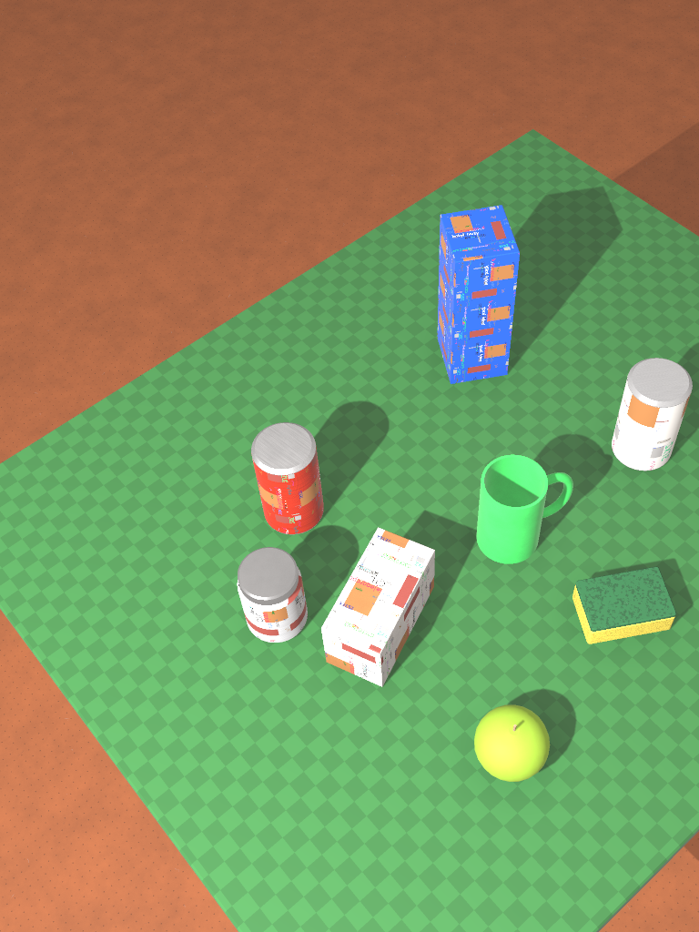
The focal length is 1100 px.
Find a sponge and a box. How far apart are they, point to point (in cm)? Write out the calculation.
Sponge: at (623, 604), depth ≈ 109.0 cm
Box: at (476, 292), depth ≈ 118.4 cm
Gap in the image plane ≈ 35.1 cm
Depth gap = 118.4 - 109.0 = 9.4 cm
Distance = √(gap in the image plane² + depth gap²) = √(35.1² + 9.4²) = 36.3 cm
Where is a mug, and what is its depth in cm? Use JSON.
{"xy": [515, 524], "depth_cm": 109.8}
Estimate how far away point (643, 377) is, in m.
1.141
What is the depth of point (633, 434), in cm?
117.4
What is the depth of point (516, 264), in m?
1.159
